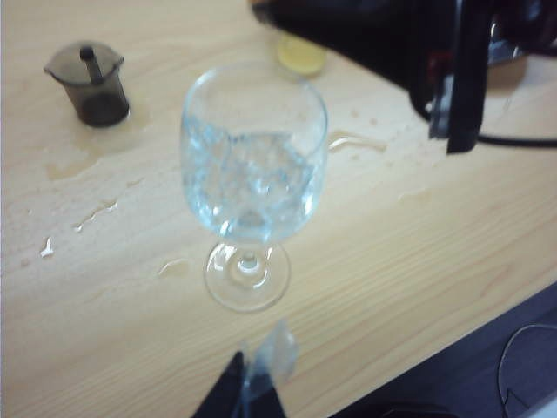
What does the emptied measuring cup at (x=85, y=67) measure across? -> 6 centimetres.
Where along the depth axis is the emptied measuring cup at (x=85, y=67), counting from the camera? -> 39 centimetres.
